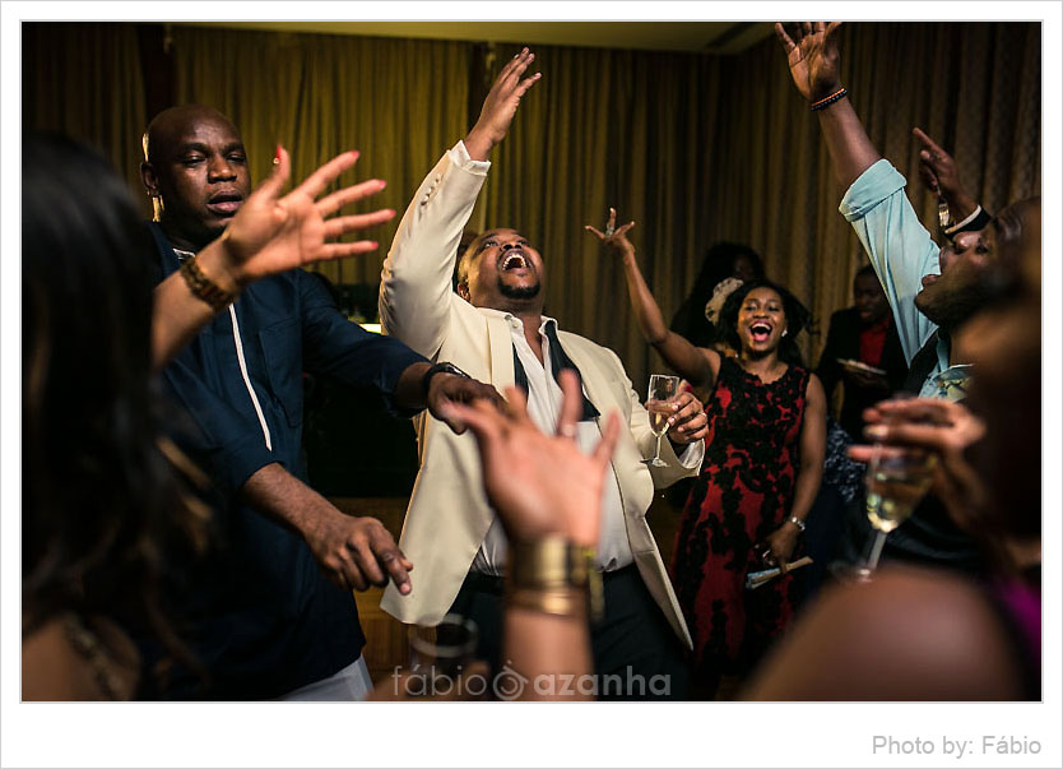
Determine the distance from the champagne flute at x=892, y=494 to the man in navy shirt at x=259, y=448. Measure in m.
about 0.89 meters
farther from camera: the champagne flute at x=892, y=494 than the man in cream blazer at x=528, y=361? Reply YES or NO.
NO
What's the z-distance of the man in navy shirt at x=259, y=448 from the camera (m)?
about 2.06 meters
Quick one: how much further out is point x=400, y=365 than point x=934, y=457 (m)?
about 0.50 meters
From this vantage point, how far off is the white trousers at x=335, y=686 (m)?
about 2.23 meters
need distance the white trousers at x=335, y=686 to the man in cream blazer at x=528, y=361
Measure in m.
about 0.76 meters
